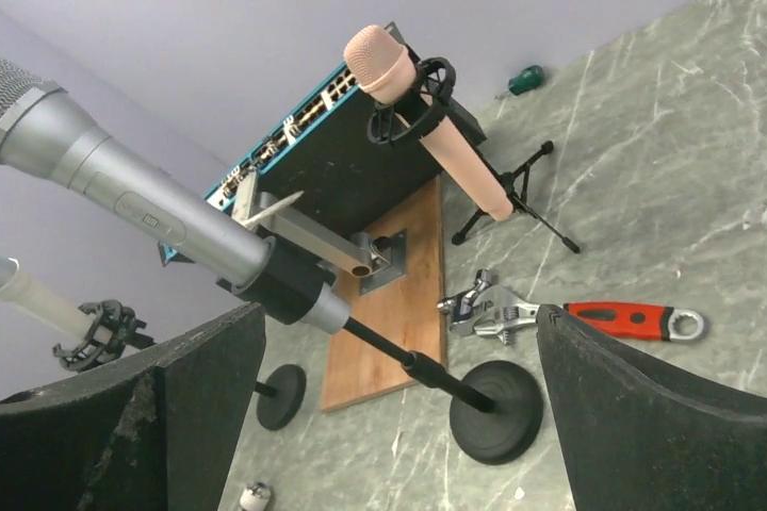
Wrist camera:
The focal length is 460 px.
(1) A lid slides in horizontally and hides the grey microphone near (35, 133) only after hiding the pink microphone near (377, 55). From which side of the image does it enter: left or right?
Solution: right
(2) With y measured downward from the top of the image, whose center has the lower y number, the grey microphone near (35, 133) or the pink microphone near (377, 55)?
Solution: the pink microphone
(3) In a left-right flipped copy of this picture, which side would the grey microphone near (35, 133) be on relative to the pink microphone near (377, 55), right or left?
Solution: right
(4) Under the convention that brightness falls off with distance from the lens in a depth image, which object shows up more brightly, the grey microphone near (35, 133) or the pink microphone near (377, 55)?
Solution: the grey microphone
(5) In top-left-origin pixel coordinates, is the y of the grey microphone near (35, 133) minus the y of the pink microphone near (377, 55) negative or positive?
Solution: positive
